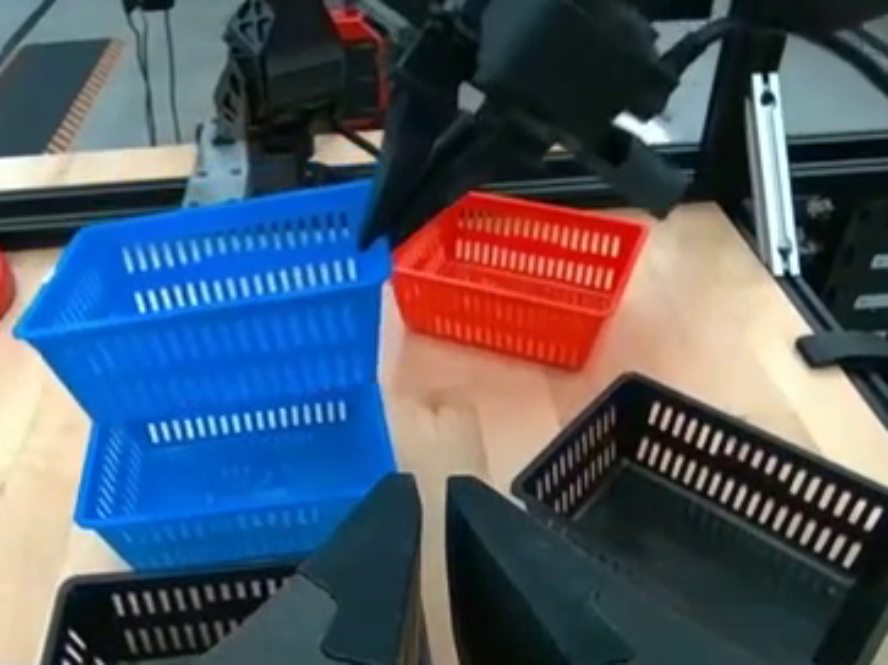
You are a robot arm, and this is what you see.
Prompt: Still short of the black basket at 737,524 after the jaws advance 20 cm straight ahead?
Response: Yep.

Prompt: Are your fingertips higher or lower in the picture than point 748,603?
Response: Higher.

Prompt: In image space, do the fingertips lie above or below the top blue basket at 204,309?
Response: Below.

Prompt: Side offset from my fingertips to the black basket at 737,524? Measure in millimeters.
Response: right: 183

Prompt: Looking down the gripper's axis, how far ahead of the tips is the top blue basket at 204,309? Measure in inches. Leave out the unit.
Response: 8.4

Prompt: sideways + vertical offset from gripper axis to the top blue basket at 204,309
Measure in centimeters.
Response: left: 7.4, down: 2.6

